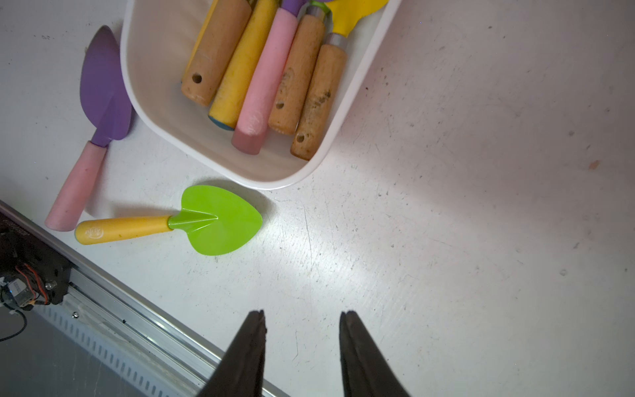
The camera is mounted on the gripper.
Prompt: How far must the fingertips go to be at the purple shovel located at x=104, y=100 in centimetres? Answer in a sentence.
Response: The gap between the jaw tips and the purple shovel is about 30.2 centimeters.

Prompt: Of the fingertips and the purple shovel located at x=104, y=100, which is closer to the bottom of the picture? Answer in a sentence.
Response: The fingertips are closer to the bottom edge than the purple shovel located at x=104, y=100.

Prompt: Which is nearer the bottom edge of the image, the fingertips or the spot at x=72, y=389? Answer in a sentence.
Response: The spot at x=72, y=389 is nearer the bottom of the image than the fingertips.

